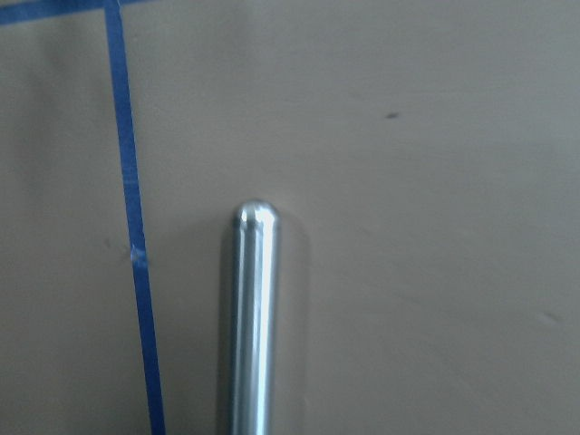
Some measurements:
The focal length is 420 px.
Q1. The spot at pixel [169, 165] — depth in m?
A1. 0.22

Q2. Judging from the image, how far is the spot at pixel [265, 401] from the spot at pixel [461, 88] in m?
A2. 0.17

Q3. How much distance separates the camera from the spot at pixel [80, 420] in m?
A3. 0.27

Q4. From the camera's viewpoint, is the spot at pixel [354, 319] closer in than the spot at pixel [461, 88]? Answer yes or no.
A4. no

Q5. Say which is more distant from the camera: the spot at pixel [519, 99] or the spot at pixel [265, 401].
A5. spot at pixel [265, 401]

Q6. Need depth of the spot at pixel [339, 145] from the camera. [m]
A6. 0.20

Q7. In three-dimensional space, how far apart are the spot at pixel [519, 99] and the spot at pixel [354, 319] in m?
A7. 0.12

